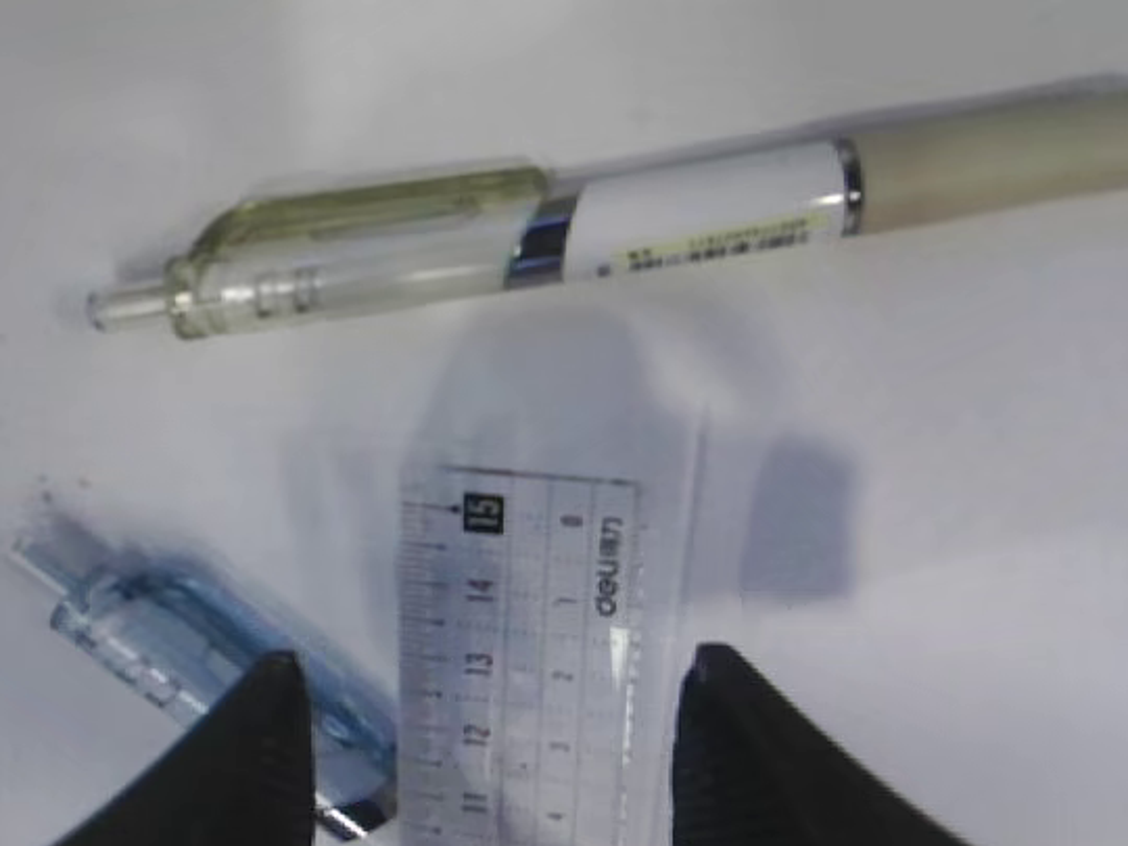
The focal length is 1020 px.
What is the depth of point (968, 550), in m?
0.14
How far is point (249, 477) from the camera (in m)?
0.14
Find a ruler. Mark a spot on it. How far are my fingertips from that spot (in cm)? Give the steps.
Where the fingertips would meet: at (485, 676), depth ≈ 12.1 cm
Ruler: at (519, 562), depth ≈ 12.6 cm
Forward = object depth - fingertip depth = 12.6 - 12.1 = 0.5 cm
Right of the fingertips ≈ 0.4 cm
Down from the fingertips ≈ -1.3 cm
Total distance = sqrt(forward^2 + right^2 + down^2) = sqrt(0.5^2 + 0.4^2 + (-1.3)^2) = 1.4 cm
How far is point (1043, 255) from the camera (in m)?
0.13
